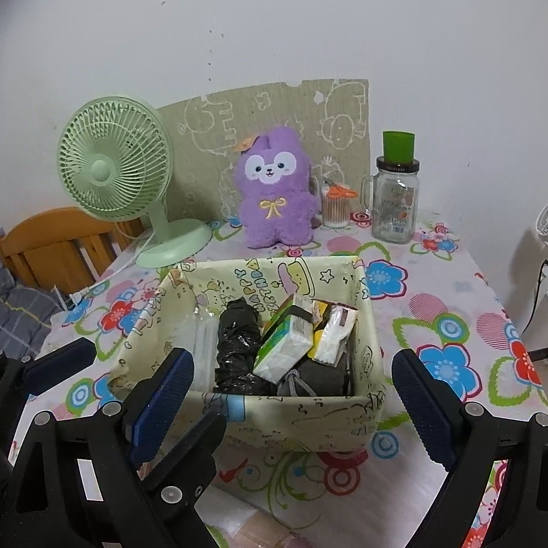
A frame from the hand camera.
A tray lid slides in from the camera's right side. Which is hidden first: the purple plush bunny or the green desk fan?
The purple plush bunny

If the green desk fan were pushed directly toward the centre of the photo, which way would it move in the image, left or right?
Right

